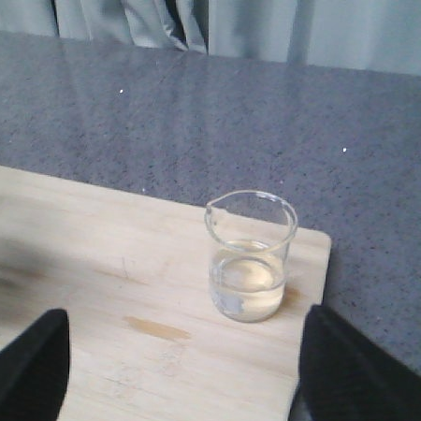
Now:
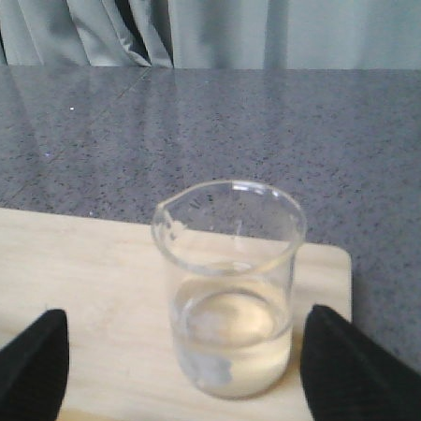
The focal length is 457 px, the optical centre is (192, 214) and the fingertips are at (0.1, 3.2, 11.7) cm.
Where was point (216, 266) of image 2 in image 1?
[240, 244]
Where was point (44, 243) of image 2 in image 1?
[116, 214]
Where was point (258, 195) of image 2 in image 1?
[271, 201]
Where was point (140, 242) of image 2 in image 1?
[184, 218]
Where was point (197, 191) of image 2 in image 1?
[233, 195]
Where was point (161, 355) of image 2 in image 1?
[200, 294]
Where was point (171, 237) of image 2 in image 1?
[215, 223]
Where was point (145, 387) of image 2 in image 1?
[190, 311]
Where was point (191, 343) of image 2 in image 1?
[222, 287]
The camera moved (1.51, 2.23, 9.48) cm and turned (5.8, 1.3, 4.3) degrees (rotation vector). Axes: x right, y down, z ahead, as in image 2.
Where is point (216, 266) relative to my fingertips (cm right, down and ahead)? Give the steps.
Match in image 1: (240, 244)
Lens distortion: small
Without the rotation = (240, 244) rotated by (-5.8, -1.3, -4.3) degrees = (234, 287)
Shift in y = 287 − 266 = 21 px
Pixels from centre = 287 − 214 = 73 px
Depth = (focal length × move down − pixels from centre × move ahead) ÷ shift = (457 × 2.23 − 73 × 9.48) ÷ 21 = (1019.11 − 692.04) ÷ 21 = 327.07 ÷ 21 = 15.6 cm
Right of the camera = (x − centre x) × depth ÷ focal length = (216 − 192) × 15.6 ÷ 457 = 0.8 cm
Down from the camera = (y − centre y) × depth ÷ focal length = (266 − 214) × 15.6 ÷ 457 = 1.8 cm
From the fingertips = (right, down, depth) − fingertips = (0.8, 1.8, 15.6) − (0.1, 3.2, 11.7) = (0.7, -1.4, 3.9) cm
If I closed now, would that point be between the fingertips? no
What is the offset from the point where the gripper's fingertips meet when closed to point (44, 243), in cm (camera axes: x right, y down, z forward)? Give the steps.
Match in image 1: (116, 214)
Lens distortion: small
Without the rotation = (116, 214) rotated by (-5.8, -1.3, -4.3) degrees = (107, 267)
Shift in x = 107 − 44 = 63 px
Pixels from centre = 107 − 192 = -85 px
Depth = (focal length × move right − pixels from centre × move ahead) ÷ shift = (457 × 1.51 − (-85) × 9.48) ÷ 63 = (690.07 − (-805.8)) ÷ 63 = 1495.87 ÷ 63 = 23.7 cm
Right of the camera = (x − centre x) × depth ÷ focal length = (44 − 192) × 23.7 ÷ 457 = -7.7 cm
Down from the camera = (y − centre y) × depth ÷ focal length = (243 − 214) × 23.7 ÷ 457 = 1.5 cm
From the fingertips = (right, down, depth) − fingertips = (-7.7, 1.5, 23.7) − (0.1, 3.2, 11.7) = (-7.8, -1.7, 12.0) cm
If I closed now, would that point be between the fingertips? no
